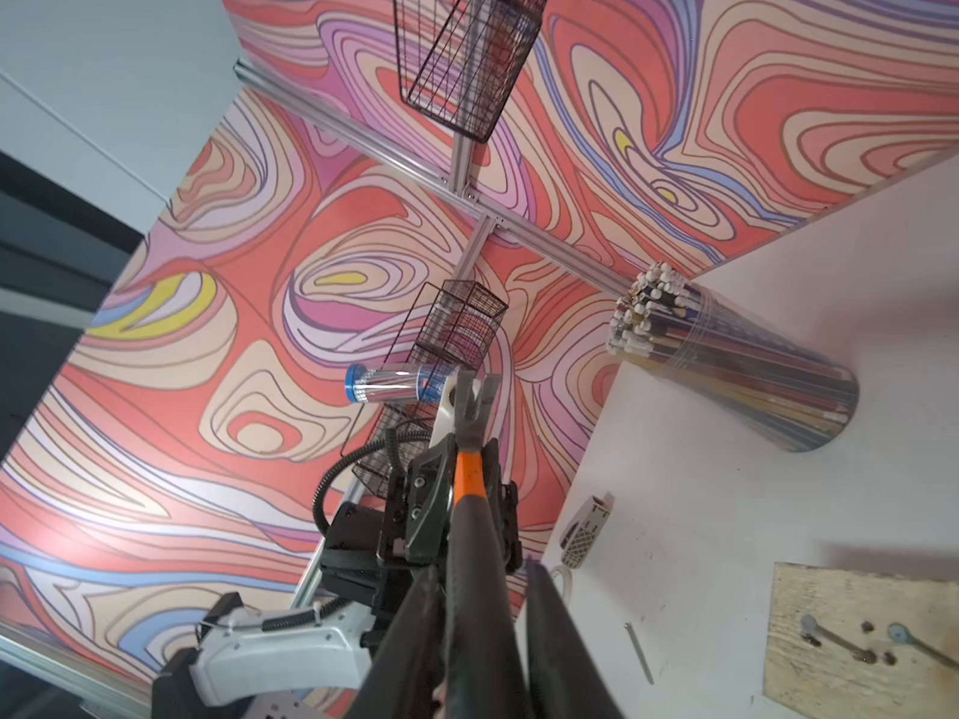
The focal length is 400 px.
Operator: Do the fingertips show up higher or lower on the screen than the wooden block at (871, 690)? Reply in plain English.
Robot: The fingertips are higher in the camera image.
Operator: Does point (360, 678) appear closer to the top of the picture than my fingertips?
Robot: No.
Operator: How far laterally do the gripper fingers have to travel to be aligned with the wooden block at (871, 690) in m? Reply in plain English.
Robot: It's 0.20 metres right.
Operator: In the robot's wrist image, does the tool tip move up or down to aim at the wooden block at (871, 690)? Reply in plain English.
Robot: Nudge it down.
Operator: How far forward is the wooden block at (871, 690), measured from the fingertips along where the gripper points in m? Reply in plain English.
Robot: The wooden block at (871, 690) is 0.06 metres ahead.
